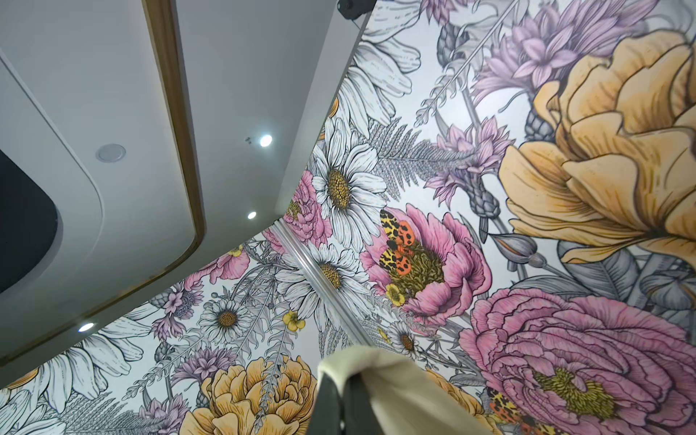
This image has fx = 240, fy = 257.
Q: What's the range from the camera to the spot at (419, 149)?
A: Depth: 40 centimeters.
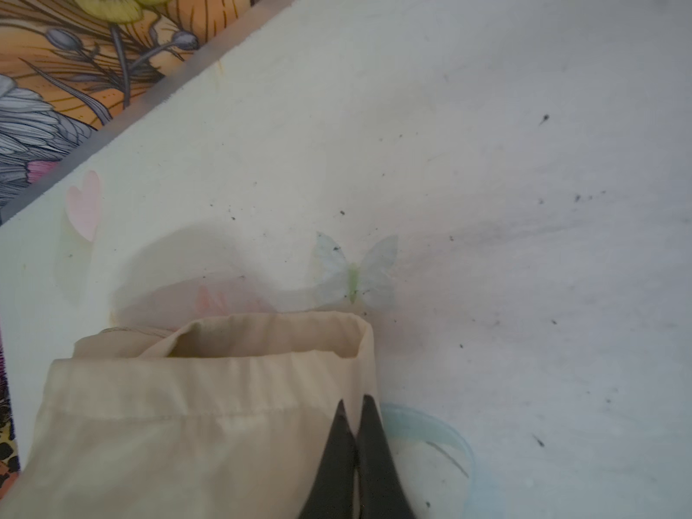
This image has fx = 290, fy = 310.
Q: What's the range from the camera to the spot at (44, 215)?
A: Depth: 26 centimeters.
